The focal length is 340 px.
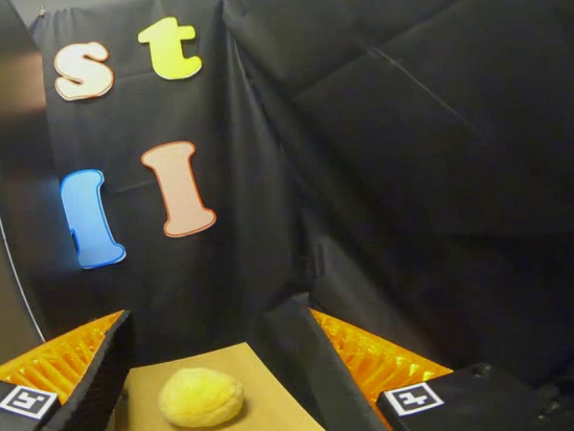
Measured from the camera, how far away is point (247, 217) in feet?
3.06

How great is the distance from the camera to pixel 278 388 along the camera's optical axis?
2.052 ft

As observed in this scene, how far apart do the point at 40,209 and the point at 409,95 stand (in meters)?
0.60

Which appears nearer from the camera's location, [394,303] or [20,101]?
[20,101]

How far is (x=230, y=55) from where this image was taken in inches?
35.93

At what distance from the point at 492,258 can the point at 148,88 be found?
0.94 metres

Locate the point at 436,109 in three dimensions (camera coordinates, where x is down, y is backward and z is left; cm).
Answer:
(-15.8, -41.9, -22.0)

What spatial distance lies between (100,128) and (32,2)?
0.65 m

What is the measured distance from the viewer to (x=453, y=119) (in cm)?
40.3

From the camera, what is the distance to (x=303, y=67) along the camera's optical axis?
2.120ft

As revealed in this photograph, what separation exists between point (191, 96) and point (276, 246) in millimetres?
547

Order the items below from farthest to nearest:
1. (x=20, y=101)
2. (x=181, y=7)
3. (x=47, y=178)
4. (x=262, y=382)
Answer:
(x=181, y=7) → (x=262, y=382) → (x=47, y=178) → (x=20, y=101)

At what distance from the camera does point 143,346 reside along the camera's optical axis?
0.83m

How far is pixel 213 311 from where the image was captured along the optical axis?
91.8 cm

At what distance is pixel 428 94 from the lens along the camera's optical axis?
0.42 m

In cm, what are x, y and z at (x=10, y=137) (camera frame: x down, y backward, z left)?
(-11.0, -32.2, 36.7)

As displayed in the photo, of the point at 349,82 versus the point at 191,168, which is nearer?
the point at 349,82

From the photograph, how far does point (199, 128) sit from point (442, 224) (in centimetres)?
70.0

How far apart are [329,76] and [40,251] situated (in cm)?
60.6

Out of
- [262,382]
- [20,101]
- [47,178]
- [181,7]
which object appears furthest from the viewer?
[181,7]

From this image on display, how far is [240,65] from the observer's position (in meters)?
0.91

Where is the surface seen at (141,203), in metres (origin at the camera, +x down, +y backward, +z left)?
(-0.030, -0.823, 0.384)

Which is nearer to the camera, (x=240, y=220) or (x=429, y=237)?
(x=429, y=237)
